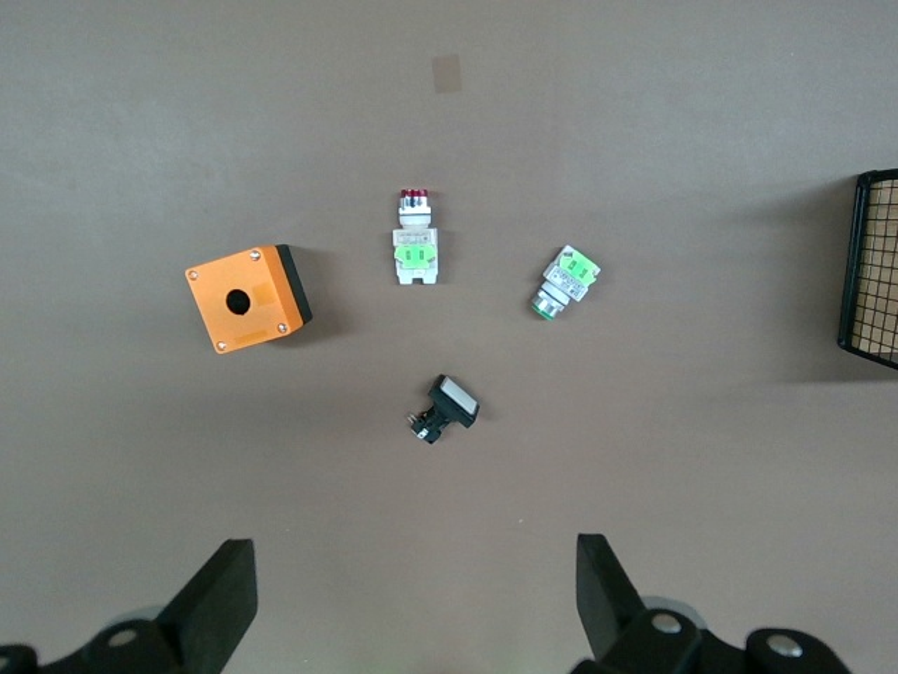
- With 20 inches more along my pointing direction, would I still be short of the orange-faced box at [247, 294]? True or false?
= False
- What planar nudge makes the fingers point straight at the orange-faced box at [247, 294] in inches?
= 6.4 left, 3.0 up
